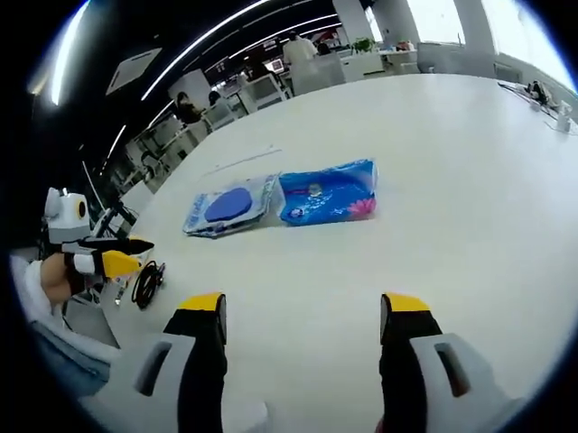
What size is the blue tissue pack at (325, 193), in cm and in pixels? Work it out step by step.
Physical span ~ 12.6 cm
Opposite edges: (284, 198), (375, 187)
Span in the image = sqrt((375 - 284)**2 + (198 - 187)**2) = 92 px
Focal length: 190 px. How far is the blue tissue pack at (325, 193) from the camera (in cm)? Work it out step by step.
Depth = focal length * physical span / span in the image = 190 * 12.6 / 92 = 26.0 cm
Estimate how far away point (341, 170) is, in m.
0.250
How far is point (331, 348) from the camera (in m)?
0.135
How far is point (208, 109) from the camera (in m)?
2.570
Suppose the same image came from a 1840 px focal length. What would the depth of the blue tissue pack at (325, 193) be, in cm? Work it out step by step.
Depth = focal length * physical span / span in the image = 1840 * 12.6 / 92 = 252.0 cm
